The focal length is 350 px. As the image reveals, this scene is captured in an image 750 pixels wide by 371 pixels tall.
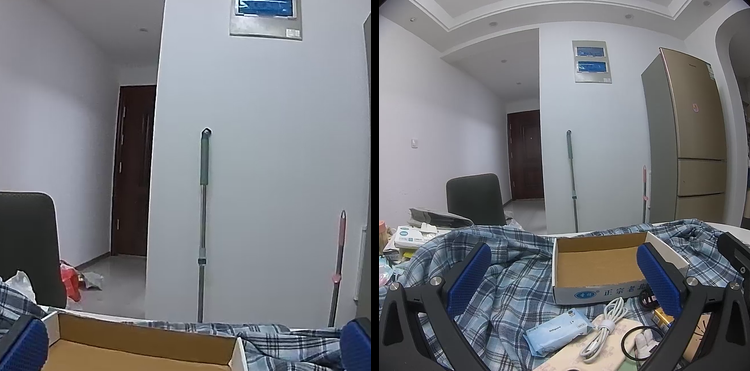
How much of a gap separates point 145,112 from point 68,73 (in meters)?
1.36

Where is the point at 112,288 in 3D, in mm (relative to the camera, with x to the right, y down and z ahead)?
(-672, 925, 3011)

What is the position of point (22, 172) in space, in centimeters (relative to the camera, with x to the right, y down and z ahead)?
(-126.4, -12.2, 251.0)

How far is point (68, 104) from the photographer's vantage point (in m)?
3.15

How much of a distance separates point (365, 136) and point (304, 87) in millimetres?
341

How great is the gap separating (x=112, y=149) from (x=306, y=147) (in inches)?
126.94

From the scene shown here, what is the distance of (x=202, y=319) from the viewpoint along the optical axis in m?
1.44

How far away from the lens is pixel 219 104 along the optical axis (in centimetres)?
147.7

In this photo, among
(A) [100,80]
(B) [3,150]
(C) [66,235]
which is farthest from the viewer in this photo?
(A) [100,80]

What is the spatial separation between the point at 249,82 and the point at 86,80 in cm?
246.9

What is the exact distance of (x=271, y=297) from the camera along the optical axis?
140.1cm

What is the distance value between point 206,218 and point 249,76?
647 mm

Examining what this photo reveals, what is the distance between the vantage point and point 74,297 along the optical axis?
2.49 meters

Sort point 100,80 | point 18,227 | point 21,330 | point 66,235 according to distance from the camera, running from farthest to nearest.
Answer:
point 100,80, point 66,235, point 18,227, point 21,330

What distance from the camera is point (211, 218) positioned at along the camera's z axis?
4.800 ft

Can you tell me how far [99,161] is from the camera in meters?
3.93

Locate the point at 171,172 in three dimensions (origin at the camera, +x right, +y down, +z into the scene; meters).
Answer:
(-0.061, -0.056, 1.503)

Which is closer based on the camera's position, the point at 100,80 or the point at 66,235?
the point at 66,235

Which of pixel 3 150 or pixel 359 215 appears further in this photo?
pixel 3 150

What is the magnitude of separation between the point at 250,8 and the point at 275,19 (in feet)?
0.43

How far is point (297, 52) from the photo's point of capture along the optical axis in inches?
55.71

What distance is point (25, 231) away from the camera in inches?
42.17

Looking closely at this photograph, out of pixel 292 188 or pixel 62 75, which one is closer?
pixel 292 188
